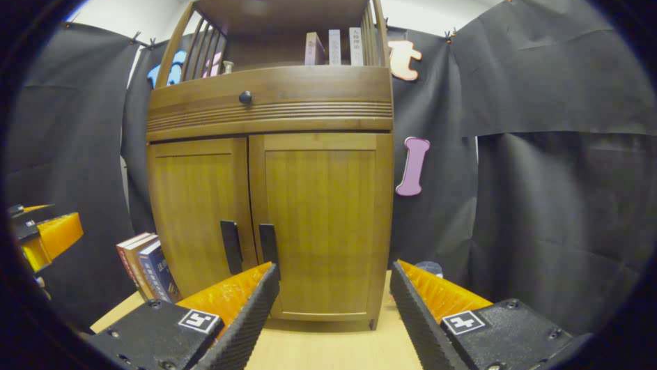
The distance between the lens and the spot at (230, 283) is 11 centimeters.
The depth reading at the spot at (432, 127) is 93 centimeters.
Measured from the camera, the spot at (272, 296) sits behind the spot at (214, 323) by 6 centimeters.
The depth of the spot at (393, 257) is 101 centimeters.
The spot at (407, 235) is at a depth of 99 centimeters.
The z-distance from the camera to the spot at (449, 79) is 92 centimeters.
